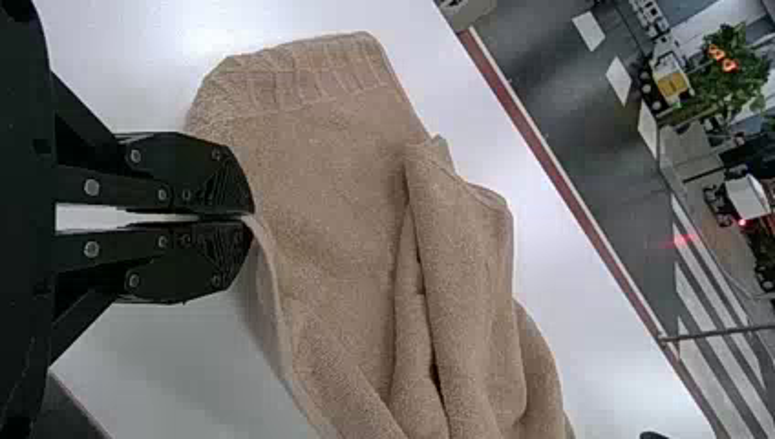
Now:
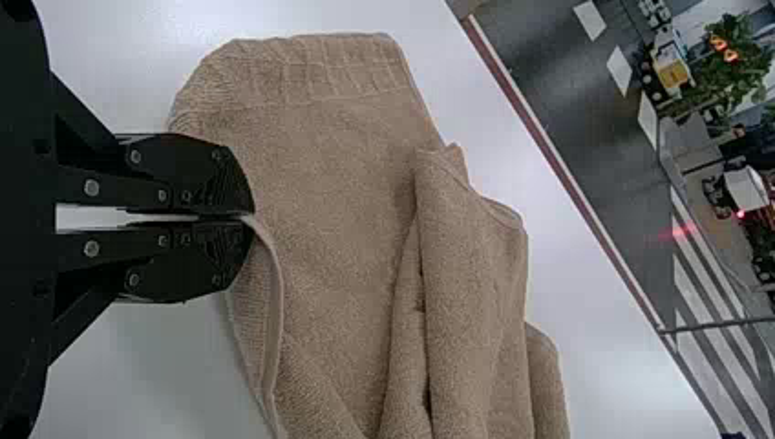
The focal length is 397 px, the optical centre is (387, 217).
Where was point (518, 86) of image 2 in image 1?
[518, 97]
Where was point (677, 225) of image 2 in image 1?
[678, 233]
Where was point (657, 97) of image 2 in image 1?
[656, 107]
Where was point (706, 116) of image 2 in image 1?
[706, 125]
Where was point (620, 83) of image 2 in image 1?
[619, 92]
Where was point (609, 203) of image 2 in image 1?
[610, 212]
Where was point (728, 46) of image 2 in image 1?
[726, 56]
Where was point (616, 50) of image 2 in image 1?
[615, 60]
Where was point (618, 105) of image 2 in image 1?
[618, 114]
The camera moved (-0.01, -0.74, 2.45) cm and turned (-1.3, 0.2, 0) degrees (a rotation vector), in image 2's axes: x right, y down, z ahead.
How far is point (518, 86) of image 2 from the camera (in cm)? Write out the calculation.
Same point in image 1: (518, 97)
Lens distortion: small
With the camera's turn undone = (518, 97) rotated by (1.3, -0.2, 0) degrees = (517, 87)
Shift in x = 517 - 518 = -1 px, too small to triangulate
Depth by eye ≈ 300.2 cm
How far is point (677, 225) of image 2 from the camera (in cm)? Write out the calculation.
Same point in image 1: (678, 233)
Lens distortion: small
With the camera's turn undone = (678, 233) rotated by (1.3, -0.2, 0) degrees = (676, 224)
Shift in x = 676 - 677 = -1 px, too small to triangulate
Depth by eye ≈ 479.9 cm
